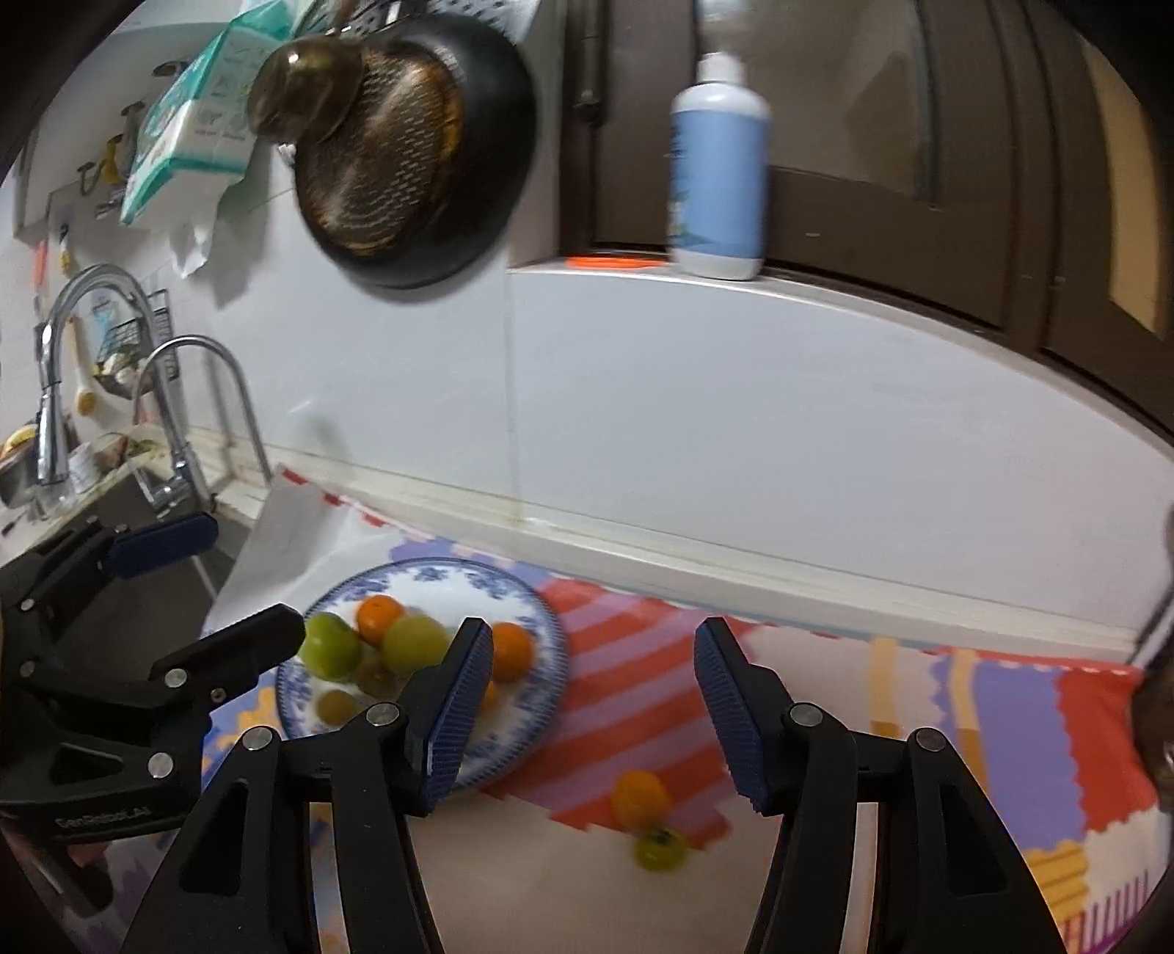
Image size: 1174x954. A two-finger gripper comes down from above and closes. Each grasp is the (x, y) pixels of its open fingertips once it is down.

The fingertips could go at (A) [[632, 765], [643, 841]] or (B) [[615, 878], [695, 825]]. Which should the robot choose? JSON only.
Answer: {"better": "B", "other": "finger_hits_object"}

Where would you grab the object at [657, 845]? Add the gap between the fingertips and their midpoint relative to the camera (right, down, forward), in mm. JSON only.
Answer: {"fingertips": [[639, 768], [660, 880]], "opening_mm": 73, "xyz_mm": [31, 177, 205]}

